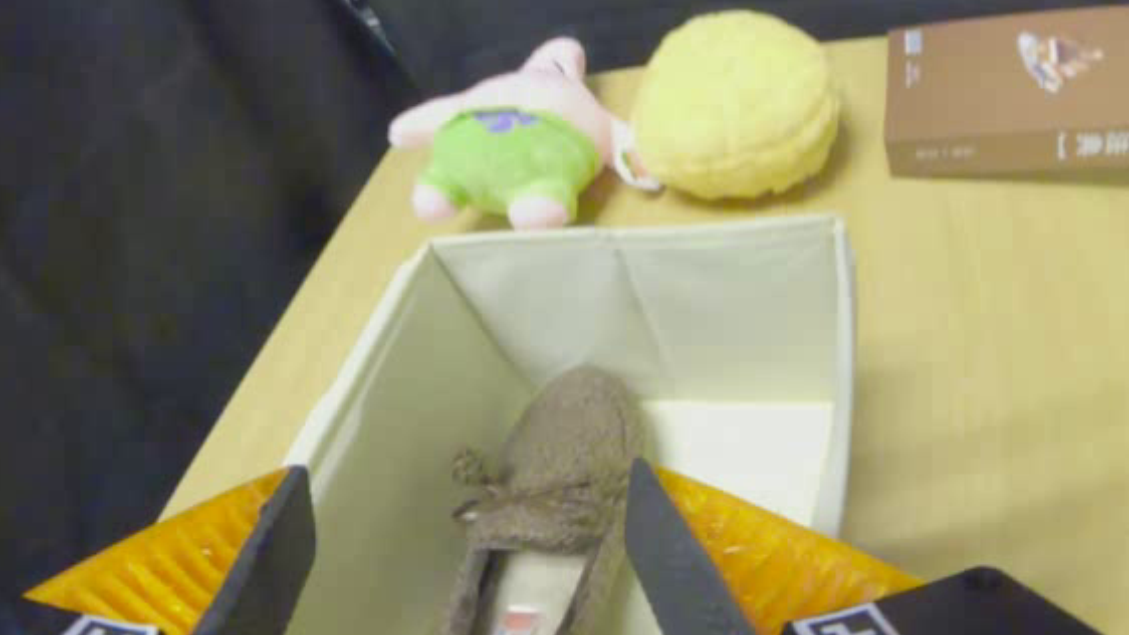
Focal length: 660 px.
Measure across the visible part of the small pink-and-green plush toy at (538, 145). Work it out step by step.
Physical span ≈ 18.9 cm
Endpoints: (413, 207), (610, 111)
Apparent span = √((610 - 413)² + (207 - 111)²) = 219 px
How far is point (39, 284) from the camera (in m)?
0.502
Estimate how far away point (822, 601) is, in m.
0.079
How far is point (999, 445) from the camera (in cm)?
25.7
